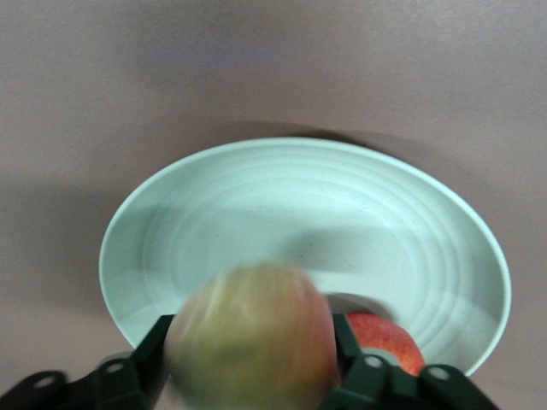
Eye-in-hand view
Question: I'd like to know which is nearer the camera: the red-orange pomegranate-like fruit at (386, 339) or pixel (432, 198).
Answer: Pixel (432, 198), by the look of it.

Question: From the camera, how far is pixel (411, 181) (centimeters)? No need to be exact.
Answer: Around 14 cm.

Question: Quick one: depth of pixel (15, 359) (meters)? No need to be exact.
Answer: Close to 0.31 m.

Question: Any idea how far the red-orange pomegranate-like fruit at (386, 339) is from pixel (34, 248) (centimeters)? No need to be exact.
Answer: 24 cm or so.

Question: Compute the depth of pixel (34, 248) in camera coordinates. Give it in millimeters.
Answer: That's 227 mm.

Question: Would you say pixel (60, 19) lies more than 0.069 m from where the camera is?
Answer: Yes

